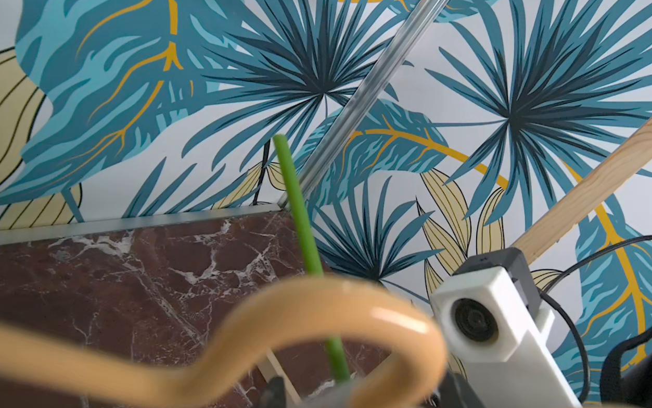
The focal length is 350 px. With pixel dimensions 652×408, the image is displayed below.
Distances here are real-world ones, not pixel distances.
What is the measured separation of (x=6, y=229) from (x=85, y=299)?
13.1 centimetres

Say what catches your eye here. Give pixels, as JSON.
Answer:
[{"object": "clothes hanger", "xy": [342, 300]}]

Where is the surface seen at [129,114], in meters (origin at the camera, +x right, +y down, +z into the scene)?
(-0.237, -0.103, 0.456)

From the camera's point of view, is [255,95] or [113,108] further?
[255,95]

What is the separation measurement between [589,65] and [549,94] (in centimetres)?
7.0

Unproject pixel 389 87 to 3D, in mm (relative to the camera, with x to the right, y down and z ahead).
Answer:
(138, -233, 726)

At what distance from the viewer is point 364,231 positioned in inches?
30.81

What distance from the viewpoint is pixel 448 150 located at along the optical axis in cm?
66.2

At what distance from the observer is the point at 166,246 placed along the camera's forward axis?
1.825 ft

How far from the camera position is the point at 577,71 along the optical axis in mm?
532

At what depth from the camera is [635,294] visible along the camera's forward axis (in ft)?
1.67

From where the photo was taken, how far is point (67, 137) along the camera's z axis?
1.408ft

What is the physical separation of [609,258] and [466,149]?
0.29m

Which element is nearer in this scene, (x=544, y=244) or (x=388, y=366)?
(x=388, y=366)

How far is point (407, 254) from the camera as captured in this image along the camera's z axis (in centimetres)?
72.7

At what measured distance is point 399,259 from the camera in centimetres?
73.8

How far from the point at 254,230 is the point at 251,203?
0.310ft

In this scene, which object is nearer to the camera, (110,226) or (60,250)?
(60,250)
